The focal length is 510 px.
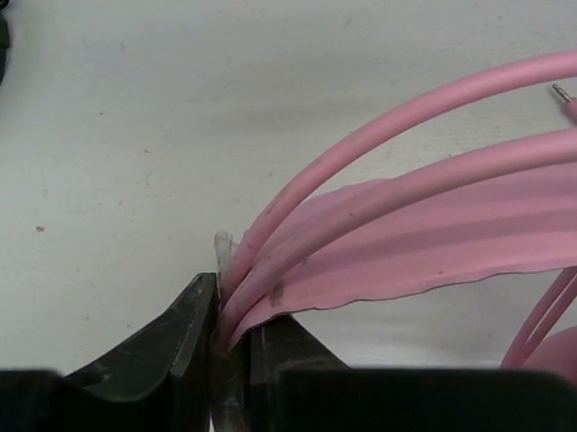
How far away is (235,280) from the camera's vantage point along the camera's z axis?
116 mm

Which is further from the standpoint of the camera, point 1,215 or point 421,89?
point 1,215

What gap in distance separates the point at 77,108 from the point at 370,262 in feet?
1.120

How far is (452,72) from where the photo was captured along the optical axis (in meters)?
0.346

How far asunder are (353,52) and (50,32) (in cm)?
23.4

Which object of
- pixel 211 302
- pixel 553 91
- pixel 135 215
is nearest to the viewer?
pixel 211 302

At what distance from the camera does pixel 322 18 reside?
0.358 metres

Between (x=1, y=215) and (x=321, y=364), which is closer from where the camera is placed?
(x=321, y=364)

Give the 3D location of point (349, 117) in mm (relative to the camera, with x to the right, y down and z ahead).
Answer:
(42, -68, 354)

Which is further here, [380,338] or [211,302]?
[380,338]

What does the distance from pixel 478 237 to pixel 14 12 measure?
419 mm

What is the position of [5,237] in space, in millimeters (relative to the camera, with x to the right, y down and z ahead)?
(-225, 17, 386)

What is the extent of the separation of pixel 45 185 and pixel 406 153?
27.1 cm

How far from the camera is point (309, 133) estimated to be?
0.357 meters

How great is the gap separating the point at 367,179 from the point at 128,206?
0.578ft

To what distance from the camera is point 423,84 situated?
348 mm

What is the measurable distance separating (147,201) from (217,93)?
9.4cm

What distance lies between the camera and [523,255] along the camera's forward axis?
9.7 centimetres

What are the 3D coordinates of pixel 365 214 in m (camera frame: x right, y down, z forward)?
(0.015, 0.000, 0.105)

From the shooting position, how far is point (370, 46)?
0.354 meters

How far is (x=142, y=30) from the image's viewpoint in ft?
1.232

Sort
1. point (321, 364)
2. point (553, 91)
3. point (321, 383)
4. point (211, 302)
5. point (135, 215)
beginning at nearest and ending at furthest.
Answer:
point (321, 383) < point (321, 364) < point (211, 302) < point (553, 91) < point (135, 215)

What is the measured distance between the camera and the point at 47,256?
381 millimetres
